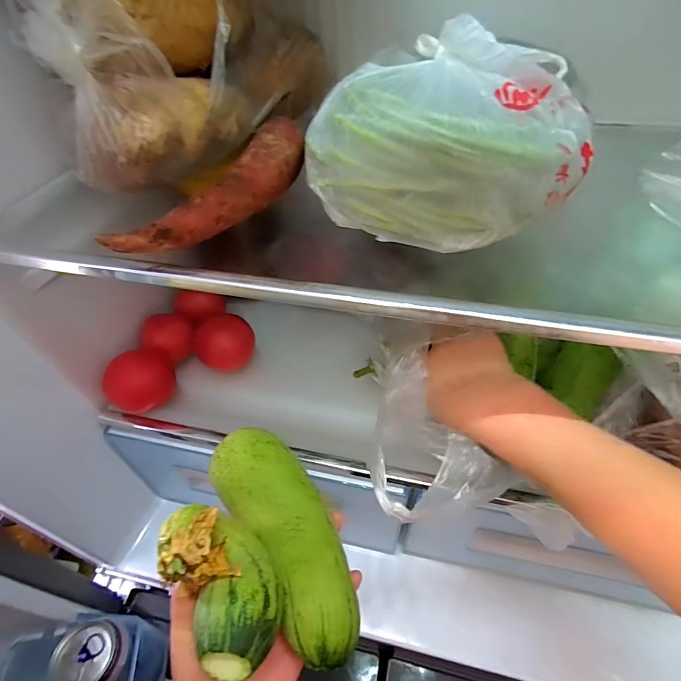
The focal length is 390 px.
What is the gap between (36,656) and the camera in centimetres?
39.5

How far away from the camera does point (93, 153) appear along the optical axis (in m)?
0.28

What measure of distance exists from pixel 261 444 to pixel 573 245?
0.38 metres

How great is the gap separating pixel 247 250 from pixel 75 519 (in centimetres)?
47.4

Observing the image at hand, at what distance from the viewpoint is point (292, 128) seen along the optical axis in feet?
1.02

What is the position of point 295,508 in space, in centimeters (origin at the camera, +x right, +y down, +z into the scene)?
(-3.4, 12.5, 29.4)

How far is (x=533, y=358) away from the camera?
372 millimetres

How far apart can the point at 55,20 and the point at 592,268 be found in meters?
0.48

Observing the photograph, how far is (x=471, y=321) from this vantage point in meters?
0.22

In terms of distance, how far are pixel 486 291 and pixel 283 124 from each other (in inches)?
11.17

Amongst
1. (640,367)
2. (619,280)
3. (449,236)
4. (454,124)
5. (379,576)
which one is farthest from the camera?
(379,576)

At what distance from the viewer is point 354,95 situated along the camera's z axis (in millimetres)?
252

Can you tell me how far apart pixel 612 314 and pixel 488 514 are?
0.24 meters

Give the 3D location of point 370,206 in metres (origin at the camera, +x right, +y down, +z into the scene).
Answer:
(0.019, -0.084, 0.249)

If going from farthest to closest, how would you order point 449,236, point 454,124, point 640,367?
point 640,367 → point 449,236 → point 454,124

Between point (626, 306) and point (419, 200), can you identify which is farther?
point (626, 306)

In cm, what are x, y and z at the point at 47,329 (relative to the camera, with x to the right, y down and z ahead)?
(-26.1, -1.0, 35.2)

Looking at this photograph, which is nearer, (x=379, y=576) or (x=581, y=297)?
(x=581, y=297)

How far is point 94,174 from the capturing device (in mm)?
288

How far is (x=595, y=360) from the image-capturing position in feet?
1.23

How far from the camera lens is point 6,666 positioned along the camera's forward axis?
1.213 ft

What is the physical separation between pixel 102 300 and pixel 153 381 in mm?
102
